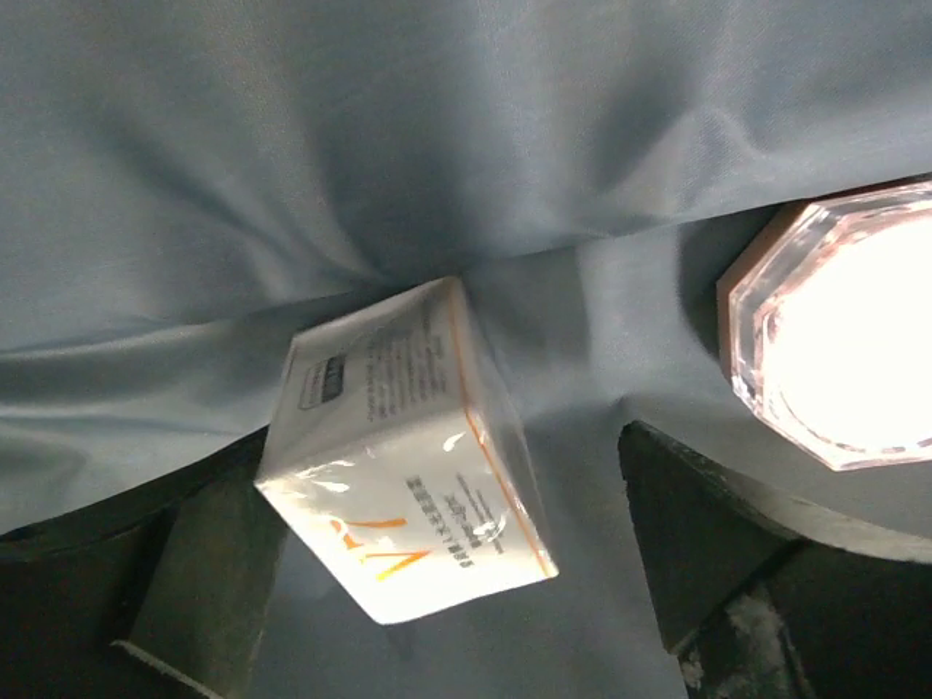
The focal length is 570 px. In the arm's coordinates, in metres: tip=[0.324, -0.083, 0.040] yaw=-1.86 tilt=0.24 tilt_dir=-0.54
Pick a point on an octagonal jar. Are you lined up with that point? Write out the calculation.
Octagonal jar: pixel (838, 335)
Spot straight below the gripper: (460, 428)
Offset right in the picture: about 0.084 m
Offset up in the picture: about 0.034 m
Picture right, in the arm's axes = (cos(yaw), sin(yaw)) = (cos(-1.86), sin(-1.86)) = (-0.285, -0.958)
Picture up, in the arm's axes = (-sin(yaw), cos(yaw)) = (0.958, -0.285)
Move = offset right * picture right + offset up * picture up = 0.084 * (-0.285, -0.958) + 0.034 * (0.958, -0.285) = (0.009, -0.090) m
Goal = tip + move = (0.324, -0.083) + (0.009, -0.090) = (0.333, -0.173) m
Distance to move = sqrt(0.009^2 + (-0.090)^2) = 0.090 m
Lined up (within 0.02 m)? 0.090 >= 0.02, so no
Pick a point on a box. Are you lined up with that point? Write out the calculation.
Box: pixel (409, 466)
Spot straight below the gripper: (460, 428)
Offset right in the picture: about -0.010 m
Offset up in the picture: about 0.027 m, after correcting for the viewing angle (in raw pixels, the point is below the landing spot)
Picture right, in the arm's axes = (cos(yaw), sin(yaw)) = (cos(-1.86), sin(-1.86)) = (-0.285, -0.958)
Picture up, in the arm's axes = (-sin(yaw), cos(yaw)) = (0.958, -0.285)
Move = offset right * picture right + offset up * picture up = -0.010 * (-0.285, -0.958) + 0.027 * (0.958, -0.285) = (0.029, 0.002) m
Goal = tip + move = (0.324, -0.083) + (0.029, 0.002) = (0.353, -0.081) m
Distance to move = sqrt(0.029^2 + 0.002^2) = 0.029 m
Lined up (within 0.02 m)? 0.029 >= 0.02, so no
